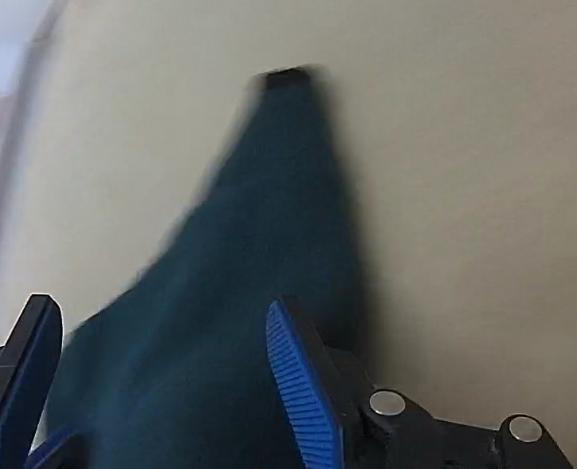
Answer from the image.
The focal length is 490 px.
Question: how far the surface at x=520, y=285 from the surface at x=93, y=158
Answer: 316mm

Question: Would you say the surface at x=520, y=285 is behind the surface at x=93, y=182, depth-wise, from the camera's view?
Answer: Nope

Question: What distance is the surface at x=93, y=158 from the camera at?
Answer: 344mm

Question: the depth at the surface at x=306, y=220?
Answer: 161mm

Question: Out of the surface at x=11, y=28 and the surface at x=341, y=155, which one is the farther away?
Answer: The surface at x=11, y=28

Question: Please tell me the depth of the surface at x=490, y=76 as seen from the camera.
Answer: 126mm

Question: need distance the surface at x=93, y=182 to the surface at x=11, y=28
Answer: 1719mm

